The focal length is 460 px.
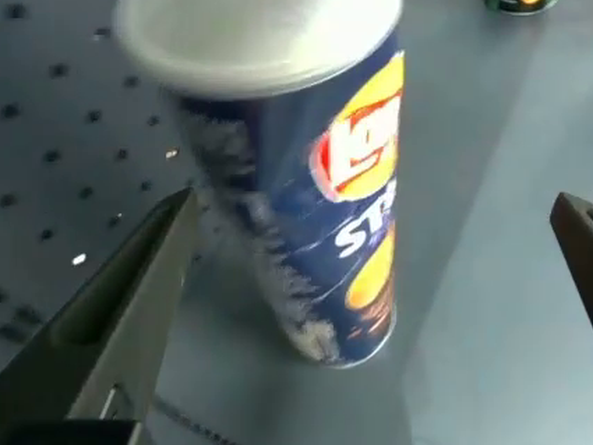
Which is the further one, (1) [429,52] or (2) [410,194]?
(1) [429,52]

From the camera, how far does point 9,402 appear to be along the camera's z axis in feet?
0.244

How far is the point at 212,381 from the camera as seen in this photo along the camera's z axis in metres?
0.287

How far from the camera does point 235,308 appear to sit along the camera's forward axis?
312 mm

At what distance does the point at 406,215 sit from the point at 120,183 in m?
0.191

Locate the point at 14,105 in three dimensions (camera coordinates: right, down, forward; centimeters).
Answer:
(-10.5, -4.4, 18.6)

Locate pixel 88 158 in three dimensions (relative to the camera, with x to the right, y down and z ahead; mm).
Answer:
(-93, -29, 219)

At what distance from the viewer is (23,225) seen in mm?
201

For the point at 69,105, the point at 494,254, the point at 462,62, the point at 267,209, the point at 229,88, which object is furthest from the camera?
the point at 462,62

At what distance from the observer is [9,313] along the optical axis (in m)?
0.206

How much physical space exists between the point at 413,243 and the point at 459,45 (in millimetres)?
237

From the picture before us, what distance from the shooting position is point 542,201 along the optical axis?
0.309 meters

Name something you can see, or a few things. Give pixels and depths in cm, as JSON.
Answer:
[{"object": "blue can", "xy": [316, 177], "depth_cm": 13.4}]

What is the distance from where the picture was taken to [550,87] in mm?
375

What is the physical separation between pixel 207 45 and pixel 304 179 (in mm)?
43

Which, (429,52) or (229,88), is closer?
(229,88)

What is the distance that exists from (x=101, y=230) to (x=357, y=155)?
151 mm

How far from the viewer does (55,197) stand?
0.689 ft
